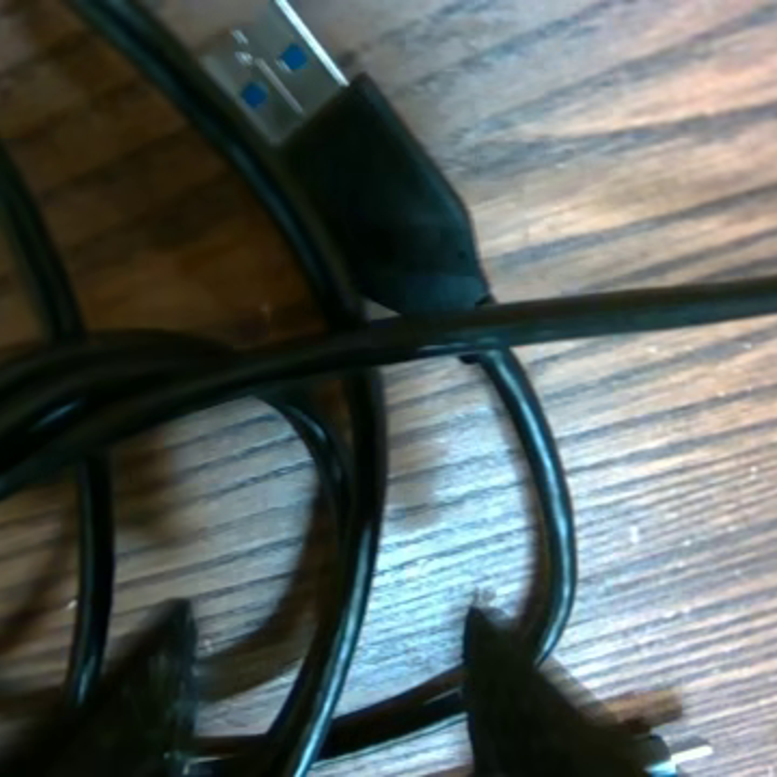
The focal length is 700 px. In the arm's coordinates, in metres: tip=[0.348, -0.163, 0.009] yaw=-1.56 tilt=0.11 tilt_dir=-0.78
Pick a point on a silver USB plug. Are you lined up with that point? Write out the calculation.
Silver USB plug: pixel (266, 61)
Going straight down, the gripper lands at: (326, 577)
Gap right in the picture ≈ -0.008 m
Gap up in the picture ≈ 0.072 m
Picture right, in the arm's axes = (cos(yaw), sin(yaw)) = (cos(-1.56), sin(-1.56)) = (0.011, -1.000)
Picture up, in the arm's axes = (-sin(yaw), cos(yaw)) = (1.000, 0.011)
Move = gap right · picture right + gap up · picture up = -0.008 · (0.011, -1.000) + 0.072 · (1.000, 0.011) = (0.072, 0.009) m
New position = tip + move = (0.348, -0.163) + (0.072, 0.009) = (0.420, -0.154) m
Length of the move = √(0.072² + 0.009²) = 0.073 m
Lined up (within 0.02 m)? 0.073 ≥ 0.02, so no
